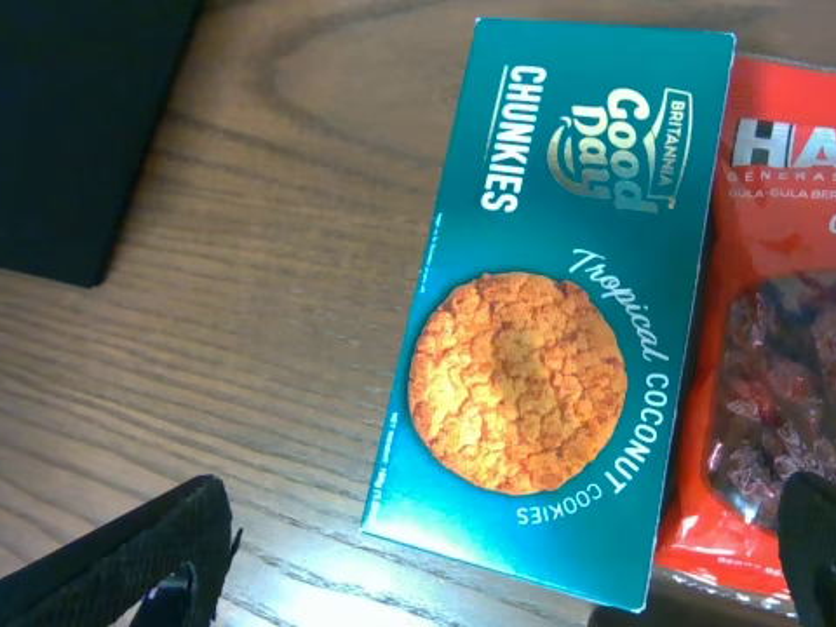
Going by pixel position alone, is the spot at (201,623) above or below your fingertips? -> below
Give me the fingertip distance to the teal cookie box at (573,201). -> about 9.6 centimetres
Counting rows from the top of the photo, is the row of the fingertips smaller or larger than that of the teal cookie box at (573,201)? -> larger
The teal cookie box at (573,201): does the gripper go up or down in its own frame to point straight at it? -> up
